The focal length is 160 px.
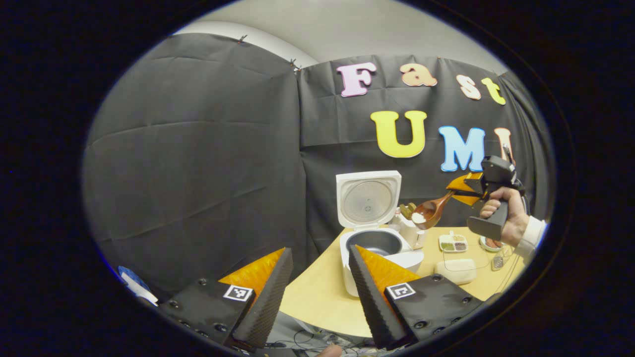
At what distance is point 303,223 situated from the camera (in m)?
1.134

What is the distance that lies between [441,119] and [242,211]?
131.5 cm

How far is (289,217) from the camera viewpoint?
101.5cm

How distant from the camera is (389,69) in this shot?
2.569ft

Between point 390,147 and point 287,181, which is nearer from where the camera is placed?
point 390,147

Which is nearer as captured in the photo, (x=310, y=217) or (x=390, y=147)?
(x=390, y=147)

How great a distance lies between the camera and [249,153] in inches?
30.59

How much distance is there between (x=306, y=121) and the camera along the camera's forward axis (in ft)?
3.706

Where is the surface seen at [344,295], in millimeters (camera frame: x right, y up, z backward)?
(91, -452, -408)

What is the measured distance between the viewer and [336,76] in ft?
3.215

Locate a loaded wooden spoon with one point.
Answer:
(431,211)

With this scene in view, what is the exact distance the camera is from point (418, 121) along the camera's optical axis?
0.775 meters

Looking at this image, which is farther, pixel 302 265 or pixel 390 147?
pixel 302 265

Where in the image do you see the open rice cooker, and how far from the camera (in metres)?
(373, 242), 0.609 metres

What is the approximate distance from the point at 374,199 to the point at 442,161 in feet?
2.021

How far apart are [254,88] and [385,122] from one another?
85.9 centimetres

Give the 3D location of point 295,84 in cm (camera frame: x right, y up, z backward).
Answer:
(-19.4, 92.3, -109.5)

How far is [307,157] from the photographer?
1161 mm

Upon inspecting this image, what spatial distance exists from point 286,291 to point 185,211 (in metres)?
0.535
